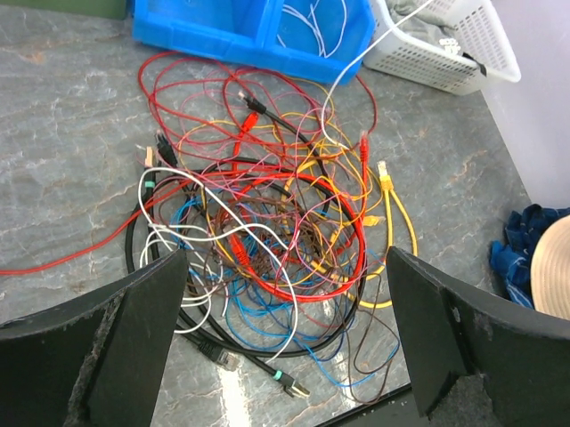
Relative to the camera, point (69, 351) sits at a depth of 7.0 cm.
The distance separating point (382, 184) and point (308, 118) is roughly 14.6 cm.
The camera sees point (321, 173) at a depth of 47.7 cm.
